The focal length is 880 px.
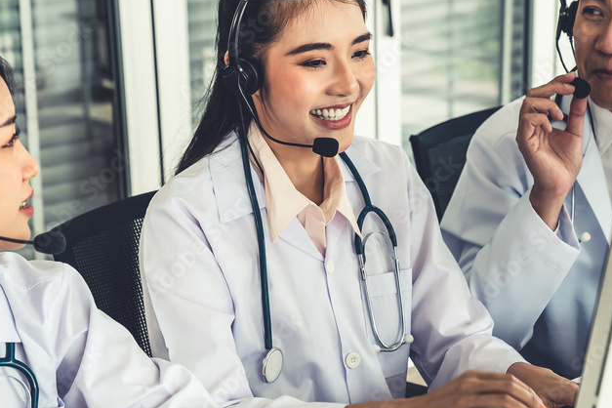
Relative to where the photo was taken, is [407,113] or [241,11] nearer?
[241,11]

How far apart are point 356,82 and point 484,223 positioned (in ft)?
1.48

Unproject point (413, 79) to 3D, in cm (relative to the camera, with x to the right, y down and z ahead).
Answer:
(40, -46, 329)

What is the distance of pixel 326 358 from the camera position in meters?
1.46

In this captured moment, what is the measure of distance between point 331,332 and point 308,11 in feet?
1.76

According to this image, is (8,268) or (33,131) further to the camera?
(33,131)

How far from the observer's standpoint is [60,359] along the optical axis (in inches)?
47.1

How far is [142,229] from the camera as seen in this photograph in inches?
55.5

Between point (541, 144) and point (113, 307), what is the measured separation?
0.82 m

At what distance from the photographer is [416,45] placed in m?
3.26

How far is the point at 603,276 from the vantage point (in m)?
0.66

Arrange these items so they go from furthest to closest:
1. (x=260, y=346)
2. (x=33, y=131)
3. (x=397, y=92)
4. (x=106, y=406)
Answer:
(x=397, y=92), (x=33, y=131), (x=260, y=346), (x=106, y=406)

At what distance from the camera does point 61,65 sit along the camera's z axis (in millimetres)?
2417

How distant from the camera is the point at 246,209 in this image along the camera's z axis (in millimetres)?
1457

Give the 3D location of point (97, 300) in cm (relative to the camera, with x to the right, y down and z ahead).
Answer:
(-32, 15, 134)

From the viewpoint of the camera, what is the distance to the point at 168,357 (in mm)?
1335

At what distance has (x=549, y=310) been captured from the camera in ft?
5.55

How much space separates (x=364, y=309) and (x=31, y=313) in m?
0.57

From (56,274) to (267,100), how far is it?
487 mm

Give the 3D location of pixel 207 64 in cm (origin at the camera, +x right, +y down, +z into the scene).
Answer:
(-29, -41, 265)

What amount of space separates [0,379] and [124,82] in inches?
56.6

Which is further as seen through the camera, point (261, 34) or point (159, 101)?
point (159, 101)

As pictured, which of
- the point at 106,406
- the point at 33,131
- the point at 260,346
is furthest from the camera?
the point at 33,131
